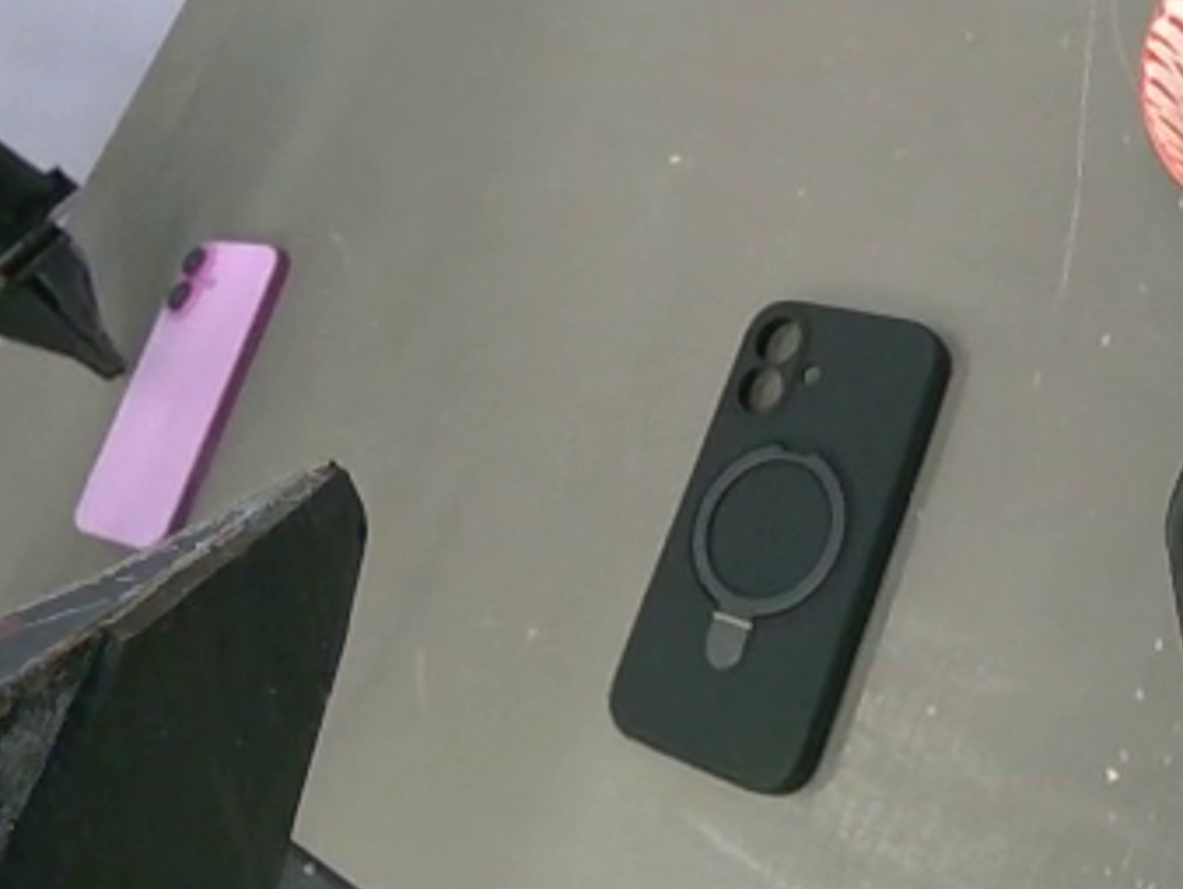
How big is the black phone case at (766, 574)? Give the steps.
Actual size ≈ 14.9 cm
Endpoints: (700, 768), (858, 311)
Apparent size = sqrt((858 - 700)^2 + (768 - 311)^2) = 484 px
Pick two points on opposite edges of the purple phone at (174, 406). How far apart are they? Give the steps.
Actual size ≈ 14.5 cm
Endpoints: (118, 542), (243, 241)
Apparent size = sqrt((243 - 118)^2 + (542 - 241)^2) = 326 px
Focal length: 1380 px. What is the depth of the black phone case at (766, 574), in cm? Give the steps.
Depth = focal length * actual size / apparent size = 1380 * 14.9 / 484 = 42.5 cm
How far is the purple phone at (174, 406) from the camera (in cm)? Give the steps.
Depth = focal length * actual size / apparent size = 1380 * 14.5 / 326 = 61.4 cm
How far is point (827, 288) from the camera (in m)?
0.47
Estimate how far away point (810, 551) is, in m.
0.42
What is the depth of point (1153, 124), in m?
0.36
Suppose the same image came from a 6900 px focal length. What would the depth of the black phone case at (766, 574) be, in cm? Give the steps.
Depth = focal length * actual size / apparent size = 6900 * 14.9 / 484 = 212.4 cm
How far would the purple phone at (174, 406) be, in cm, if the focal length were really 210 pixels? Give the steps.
Depth = focal length * actual size / apparent size = 210 * 14.5 / 326 = 9.3 cm
